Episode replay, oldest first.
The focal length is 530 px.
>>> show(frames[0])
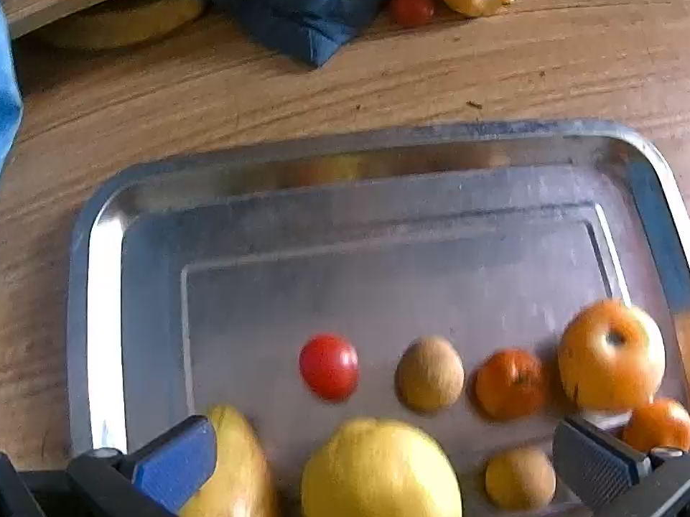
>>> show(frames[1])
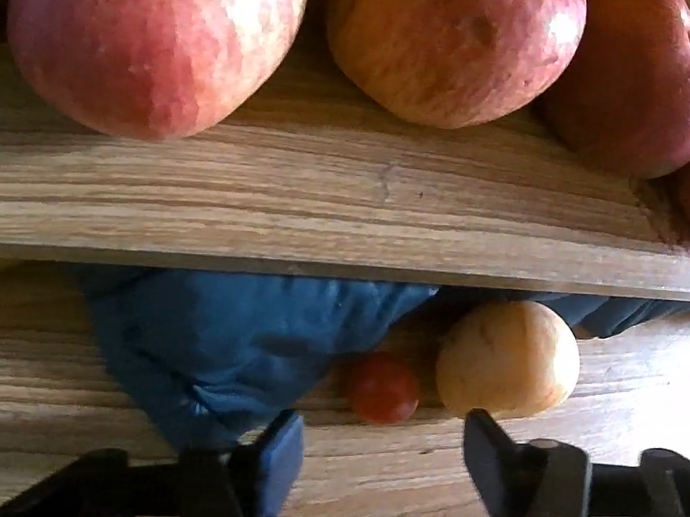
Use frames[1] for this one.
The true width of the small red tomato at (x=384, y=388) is 2.6 centimeters.
